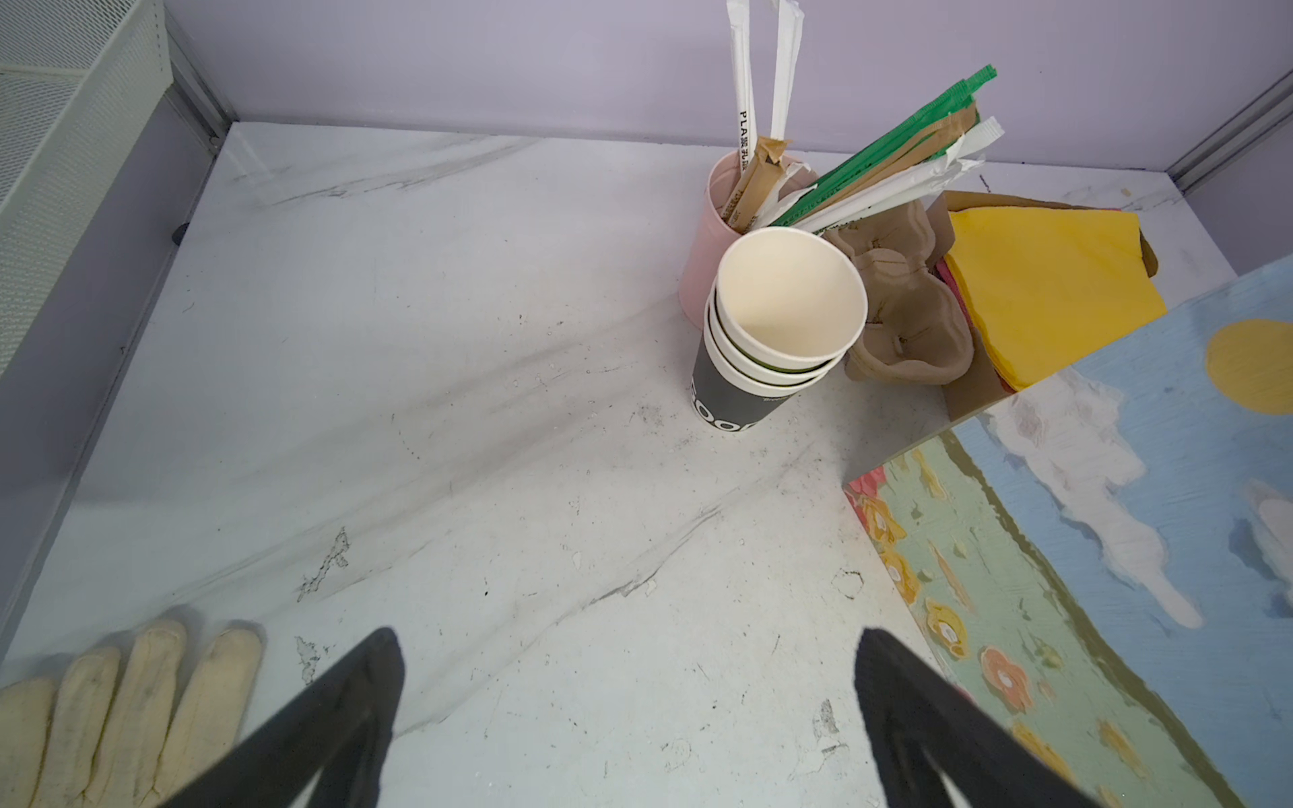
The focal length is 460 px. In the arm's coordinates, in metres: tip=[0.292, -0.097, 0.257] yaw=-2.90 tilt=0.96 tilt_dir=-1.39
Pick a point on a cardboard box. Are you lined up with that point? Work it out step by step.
Cardboard box: at (972, 385)
Going straight down, the gripper lands at: (597, 658)
Gap right in the picture ~ 0.309 m
Gap up in the picture ~ 0.189 m
Picture right, in the arm's axes = (cos(yaw), sin(yaw)) = (cos(-2.90), sin(-2.90)) = (-0.971, -0.239)
Picture up, in the arm's axes = (-sin(yaw), cos(yaw)) = (0.239, -0.971)
Move = gap right * picture right + gap up * picture up = 0.309 * (-0.971, -0.239) + 0.189 * (0.239, -0.971) = (-0.255, -0.257) m
New position = tip + move = (0.292, -0.097) + (-0.255, -0.257) = (0.037, -0.354) m
Length of the move = sqrt((-0.255)**2 + (-0.257)**2) = 0.362 m
Lined up (within 0.02 m)? 0.362 >= 0.02, so no
